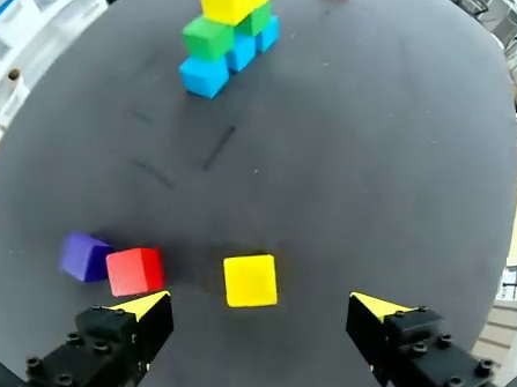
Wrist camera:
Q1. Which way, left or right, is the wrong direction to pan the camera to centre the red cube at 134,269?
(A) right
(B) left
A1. (A) right

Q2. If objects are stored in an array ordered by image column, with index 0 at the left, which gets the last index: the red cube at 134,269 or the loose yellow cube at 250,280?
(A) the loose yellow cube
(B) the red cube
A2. (A) the loose yellow cube

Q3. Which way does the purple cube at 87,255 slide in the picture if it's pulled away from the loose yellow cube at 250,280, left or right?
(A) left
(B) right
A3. (A) left

